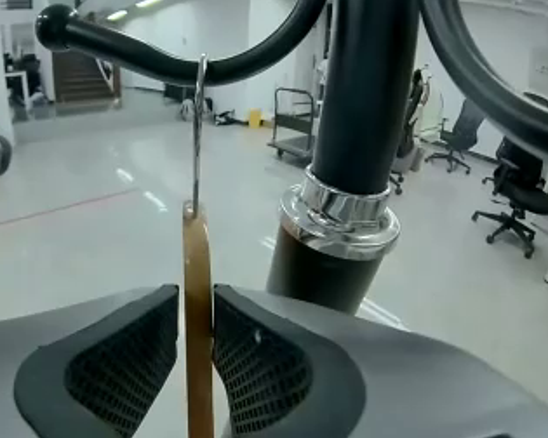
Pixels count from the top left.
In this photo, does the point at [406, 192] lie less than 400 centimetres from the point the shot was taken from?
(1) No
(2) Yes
2
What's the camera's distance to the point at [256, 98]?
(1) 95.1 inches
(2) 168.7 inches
2
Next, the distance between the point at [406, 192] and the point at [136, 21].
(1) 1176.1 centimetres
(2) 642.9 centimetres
2
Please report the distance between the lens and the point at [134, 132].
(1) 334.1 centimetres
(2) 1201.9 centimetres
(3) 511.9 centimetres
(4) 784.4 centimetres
1
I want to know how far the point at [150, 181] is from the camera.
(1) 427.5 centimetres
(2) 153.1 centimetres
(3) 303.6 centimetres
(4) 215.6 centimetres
4
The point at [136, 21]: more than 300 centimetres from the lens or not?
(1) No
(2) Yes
2
